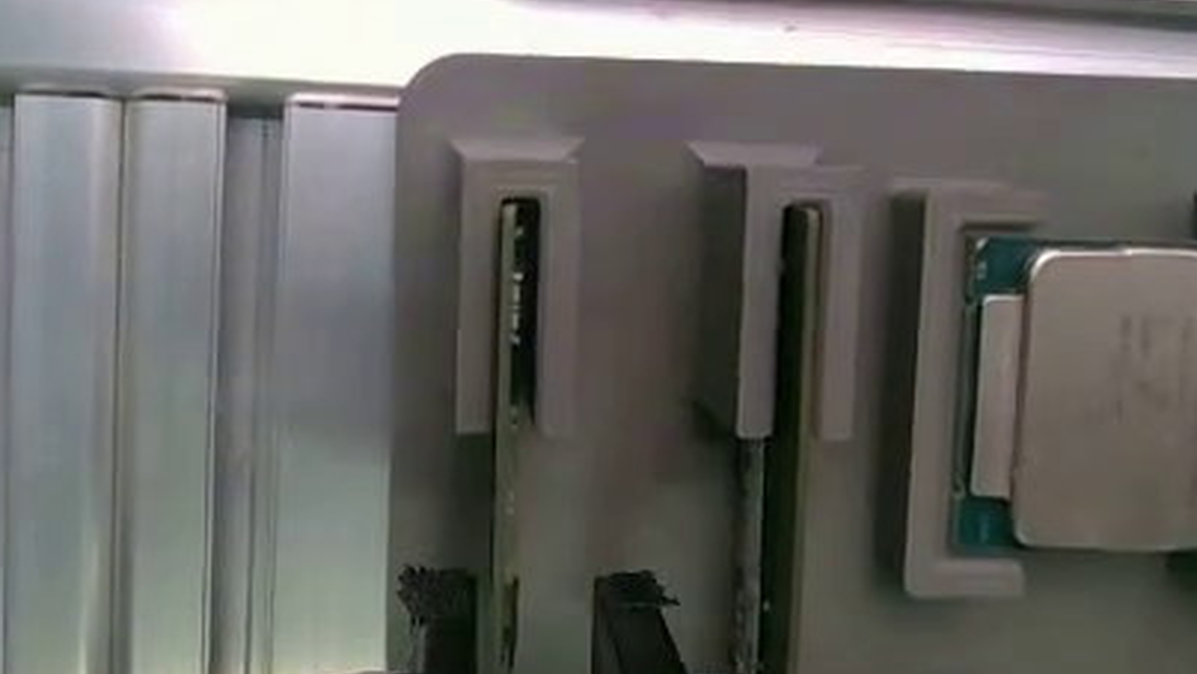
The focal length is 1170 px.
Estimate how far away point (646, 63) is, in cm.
17.0
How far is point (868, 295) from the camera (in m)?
0.170
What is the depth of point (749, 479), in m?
0.165
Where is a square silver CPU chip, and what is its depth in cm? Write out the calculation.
Location: (1153, 360)
Endpoints: (1142, 549), (1157, 250)
Size in pixels = √((1157 − 1142)² + (549 − 250)²) = 299 px
True size ≈ 4.2 cm
Distance from the camera = focal length × true size / size in pixels = 1170 × 4.2 / 299 = 16.4 cm
